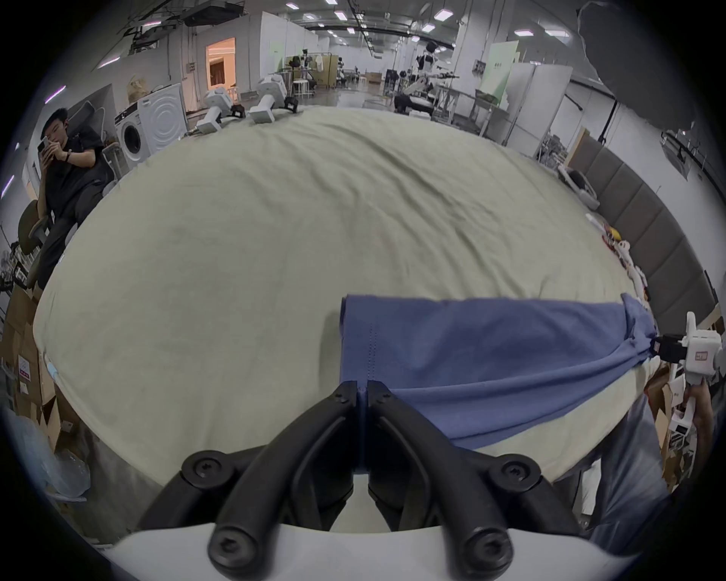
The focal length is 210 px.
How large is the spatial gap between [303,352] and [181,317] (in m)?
0.122

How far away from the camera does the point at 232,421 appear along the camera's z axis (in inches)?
4.50

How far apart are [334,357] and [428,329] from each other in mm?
73

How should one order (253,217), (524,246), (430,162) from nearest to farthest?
1. (253,217)
2. (524,246)
3. (430,162)

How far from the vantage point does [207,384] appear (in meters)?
0.124

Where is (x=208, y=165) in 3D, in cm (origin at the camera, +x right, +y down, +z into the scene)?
(-31.7, -25.8, 31.5)

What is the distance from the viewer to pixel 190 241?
0.646ft

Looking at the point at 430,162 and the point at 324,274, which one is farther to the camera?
the point at 430,162

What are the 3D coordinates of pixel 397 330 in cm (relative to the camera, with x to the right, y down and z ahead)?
(2.5, 2.8, 15.2)

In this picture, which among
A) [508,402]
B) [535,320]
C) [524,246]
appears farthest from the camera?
[524,246]

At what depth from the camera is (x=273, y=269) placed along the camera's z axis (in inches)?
7.39

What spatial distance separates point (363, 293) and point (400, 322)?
0.044 metres

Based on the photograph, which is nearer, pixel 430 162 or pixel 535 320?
pixel 535 320

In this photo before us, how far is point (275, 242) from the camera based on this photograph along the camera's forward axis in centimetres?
20.6

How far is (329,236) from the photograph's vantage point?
0.217m

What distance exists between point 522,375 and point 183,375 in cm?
28.3

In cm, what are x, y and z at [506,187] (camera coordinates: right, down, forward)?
(34.0, -24.6, 39.5)

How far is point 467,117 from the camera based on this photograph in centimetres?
339.1

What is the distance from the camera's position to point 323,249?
206 mm

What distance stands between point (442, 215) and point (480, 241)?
0.062 metres

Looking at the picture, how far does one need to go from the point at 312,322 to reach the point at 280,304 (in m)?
0.032

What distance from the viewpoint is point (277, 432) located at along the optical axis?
0.382 feet

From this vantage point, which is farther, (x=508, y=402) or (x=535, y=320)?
(x=535, y=320)
